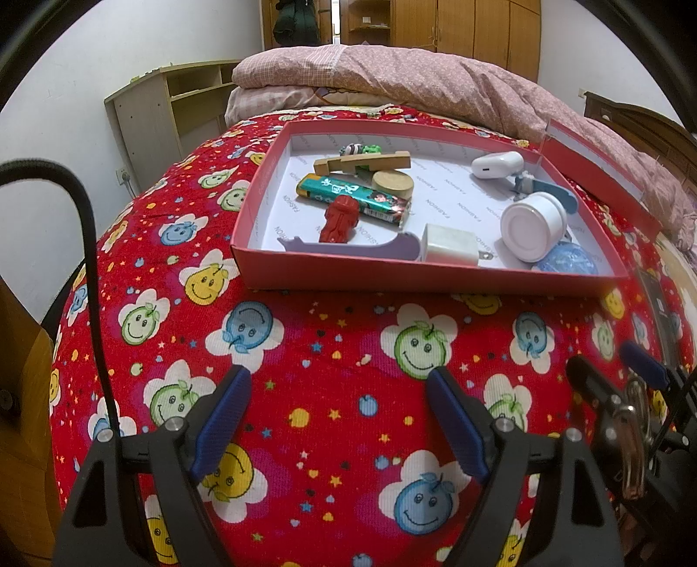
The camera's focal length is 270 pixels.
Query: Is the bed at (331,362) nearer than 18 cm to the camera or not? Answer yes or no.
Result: yes
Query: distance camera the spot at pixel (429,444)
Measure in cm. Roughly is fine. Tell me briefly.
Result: About 10 cm from the camera.
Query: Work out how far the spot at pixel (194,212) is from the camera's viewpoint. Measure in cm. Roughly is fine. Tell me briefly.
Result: Looks like 18 cm.
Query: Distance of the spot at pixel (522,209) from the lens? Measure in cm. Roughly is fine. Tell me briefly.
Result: Maybe 13 cm.
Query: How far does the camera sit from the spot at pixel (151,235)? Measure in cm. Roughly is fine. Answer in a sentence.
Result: The camera is 17 cm from the spot at pixel (151,235).
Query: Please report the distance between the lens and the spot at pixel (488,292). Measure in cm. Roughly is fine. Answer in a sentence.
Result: It's roughly 13 cm from the lens.
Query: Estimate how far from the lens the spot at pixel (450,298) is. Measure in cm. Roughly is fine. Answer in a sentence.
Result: The spot at pixel (450,298) sits about 14 cm away.
